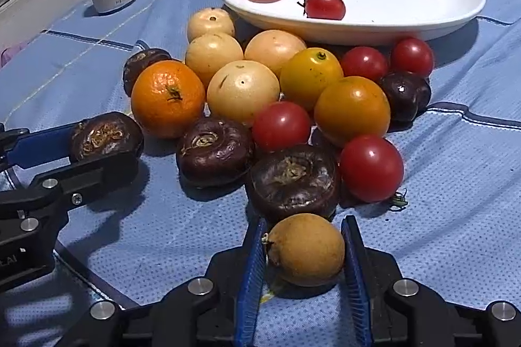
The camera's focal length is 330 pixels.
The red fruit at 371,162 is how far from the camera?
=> Roughly 5.5 in
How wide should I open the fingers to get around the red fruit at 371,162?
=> Roughly 1.1 in
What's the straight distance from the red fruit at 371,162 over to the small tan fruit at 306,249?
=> Roughly 2.1 in
